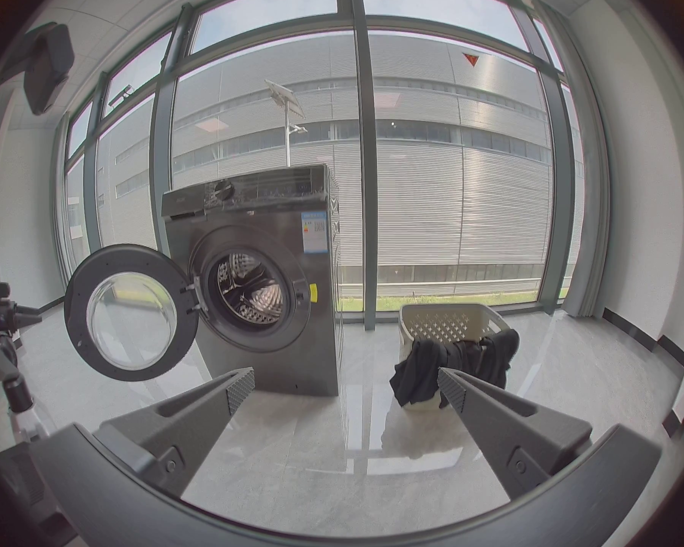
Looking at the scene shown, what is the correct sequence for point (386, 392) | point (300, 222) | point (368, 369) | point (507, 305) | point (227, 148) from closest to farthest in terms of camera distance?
point (300, 222) < point (386, 392) < point (368, 369) < point (227, 148) < point (507, 305)

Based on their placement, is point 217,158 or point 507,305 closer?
point 217,158

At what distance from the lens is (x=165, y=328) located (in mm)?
501

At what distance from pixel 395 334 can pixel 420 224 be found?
0.685 metres

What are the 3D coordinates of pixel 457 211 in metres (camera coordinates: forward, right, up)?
(1.084, 0.716, 0.385)

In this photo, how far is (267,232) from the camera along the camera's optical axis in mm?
520

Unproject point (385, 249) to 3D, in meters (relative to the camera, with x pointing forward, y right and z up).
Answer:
(1.190, 0.264, 0.147)

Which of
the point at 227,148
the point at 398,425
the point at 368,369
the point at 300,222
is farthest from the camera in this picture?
the point at 227,148

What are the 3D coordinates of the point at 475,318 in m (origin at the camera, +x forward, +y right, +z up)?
(0.716, 0.552, -0.187)

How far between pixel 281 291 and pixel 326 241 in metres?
0.204

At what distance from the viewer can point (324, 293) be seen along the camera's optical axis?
568mm

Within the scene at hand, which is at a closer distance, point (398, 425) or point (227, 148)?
point (398, 425)

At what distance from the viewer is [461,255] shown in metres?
1.171

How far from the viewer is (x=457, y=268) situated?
1204mm

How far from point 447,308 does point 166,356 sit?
3.468 feet

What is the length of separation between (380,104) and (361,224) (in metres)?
0.701

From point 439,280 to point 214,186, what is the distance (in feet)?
4.288

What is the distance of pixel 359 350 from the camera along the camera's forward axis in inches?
40.38

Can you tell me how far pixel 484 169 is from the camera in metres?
0.984

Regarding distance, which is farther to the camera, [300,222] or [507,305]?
[507,305]

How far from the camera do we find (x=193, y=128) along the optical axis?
98.8 centimetres

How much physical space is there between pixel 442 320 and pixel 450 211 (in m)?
0.715

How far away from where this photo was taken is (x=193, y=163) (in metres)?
1.067
